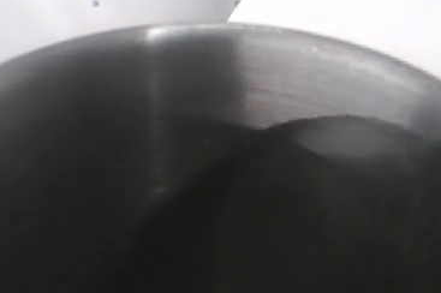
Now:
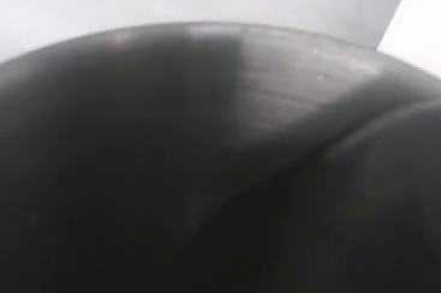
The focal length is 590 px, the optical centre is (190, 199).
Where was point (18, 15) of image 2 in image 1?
out of view
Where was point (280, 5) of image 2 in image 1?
out of view
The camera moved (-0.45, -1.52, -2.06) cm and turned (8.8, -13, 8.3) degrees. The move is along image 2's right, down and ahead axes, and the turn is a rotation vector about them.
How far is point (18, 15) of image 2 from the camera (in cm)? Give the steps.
Same point in image 1: out of view, so can't triangulate
Depth by eye: about 48.5 cm
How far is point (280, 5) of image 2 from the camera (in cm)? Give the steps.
Same point in image 1: out of view, so can't triangulate
Depth by eye: about 54.1 cm
